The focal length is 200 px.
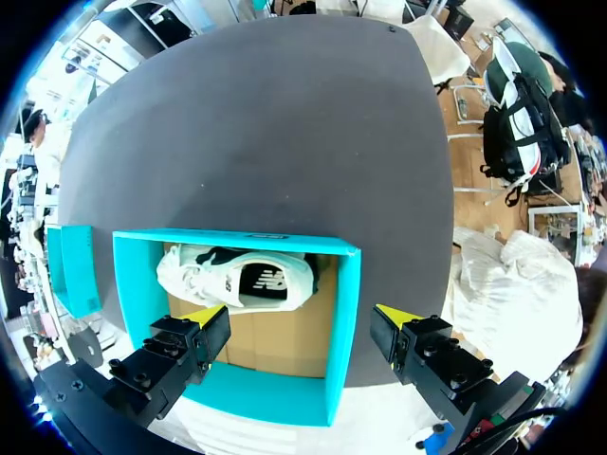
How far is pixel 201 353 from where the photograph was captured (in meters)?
0.068

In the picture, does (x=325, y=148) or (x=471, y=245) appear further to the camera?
(x=471, y=245)

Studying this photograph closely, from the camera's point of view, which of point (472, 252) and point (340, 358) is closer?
point (340, 358)

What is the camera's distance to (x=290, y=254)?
0.284 metres

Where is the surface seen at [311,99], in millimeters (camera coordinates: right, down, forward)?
(19, -259, 328)

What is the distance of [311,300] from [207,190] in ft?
0.925

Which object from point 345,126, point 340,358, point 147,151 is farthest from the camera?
point 147,151

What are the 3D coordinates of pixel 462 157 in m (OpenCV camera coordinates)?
(1.121, -0.520, 0.994)

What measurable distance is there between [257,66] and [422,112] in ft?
1.236

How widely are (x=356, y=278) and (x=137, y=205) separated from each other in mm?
496

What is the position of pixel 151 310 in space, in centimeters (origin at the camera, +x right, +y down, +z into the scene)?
(-30.6, 15.9, 30.0)

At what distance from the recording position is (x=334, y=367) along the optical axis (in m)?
0.246

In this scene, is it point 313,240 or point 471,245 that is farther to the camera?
point 471,245

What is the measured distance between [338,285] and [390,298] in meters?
0.109

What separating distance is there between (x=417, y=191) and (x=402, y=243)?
100mm

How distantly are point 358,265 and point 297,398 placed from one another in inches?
11.42

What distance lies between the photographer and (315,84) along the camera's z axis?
12.83 inches

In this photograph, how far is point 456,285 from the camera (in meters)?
0.557

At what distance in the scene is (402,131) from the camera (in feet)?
1.041

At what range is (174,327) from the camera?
0.065 m

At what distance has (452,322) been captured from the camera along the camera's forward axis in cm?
54.6

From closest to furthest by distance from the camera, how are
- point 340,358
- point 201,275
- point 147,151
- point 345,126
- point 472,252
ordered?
point 340,358
point 201,275
point 345,126
point 147,151
point 472,252

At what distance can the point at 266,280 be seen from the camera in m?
0.295
